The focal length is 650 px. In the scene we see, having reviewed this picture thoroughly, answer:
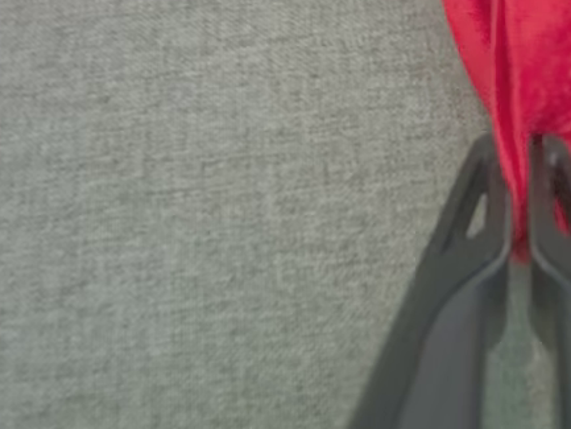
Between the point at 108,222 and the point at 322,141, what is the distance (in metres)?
0.042

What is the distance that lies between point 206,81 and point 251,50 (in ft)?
0.035

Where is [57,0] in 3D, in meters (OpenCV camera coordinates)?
(-0.048, -0.047, 0.156)

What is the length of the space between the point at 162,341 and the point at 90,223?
1.07 inches

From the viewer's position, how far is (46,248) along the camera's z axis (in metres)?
0.139

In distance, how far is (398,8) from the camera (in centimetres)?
12.8

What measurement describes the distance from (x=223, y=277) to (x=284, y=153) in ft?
0.081

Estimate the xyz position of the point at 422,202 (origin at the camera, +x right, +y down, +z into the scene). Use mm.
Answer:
(24, -2, 116)

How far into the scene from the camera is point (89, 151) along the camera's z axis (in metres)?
0.141

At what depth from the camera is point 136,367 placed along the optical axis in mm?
127

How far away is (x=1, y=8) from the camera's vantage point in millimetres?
160

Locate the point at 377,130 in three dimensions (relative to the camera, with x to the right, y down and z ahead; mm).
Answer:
(17, -16, 122)

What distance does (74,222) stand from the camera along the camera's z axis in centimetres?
13.8

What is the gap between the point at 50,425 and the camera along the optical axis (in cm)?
13.0

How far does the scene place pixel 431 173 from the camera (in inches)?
4.60

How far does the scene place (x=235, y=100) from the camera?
13.4 cm

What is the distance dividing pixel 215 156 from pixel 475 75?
0.052m
